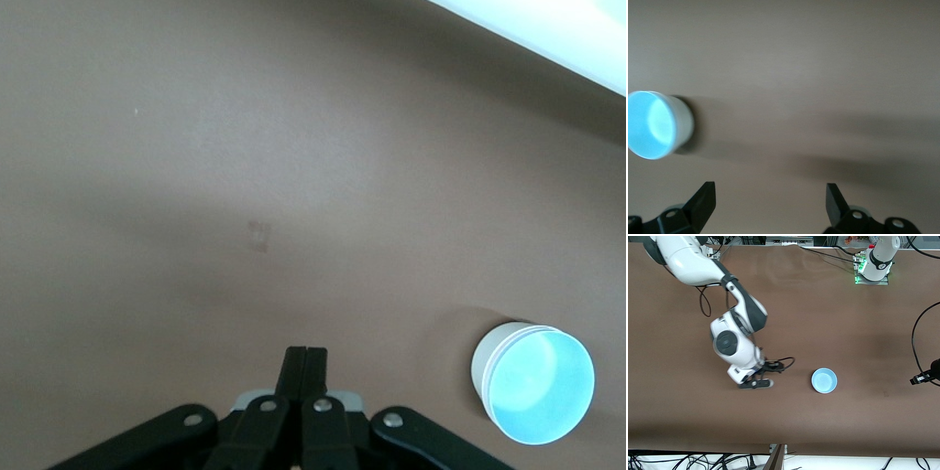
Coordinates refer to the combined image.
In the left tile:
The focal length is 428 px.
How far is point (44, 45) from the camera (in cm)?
37.0
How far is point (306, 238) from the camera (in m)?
0.426
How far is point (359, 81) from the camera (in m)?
0.424
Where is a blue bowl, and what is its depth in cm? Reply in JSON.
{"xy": [539, 389], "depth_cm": 47.2}
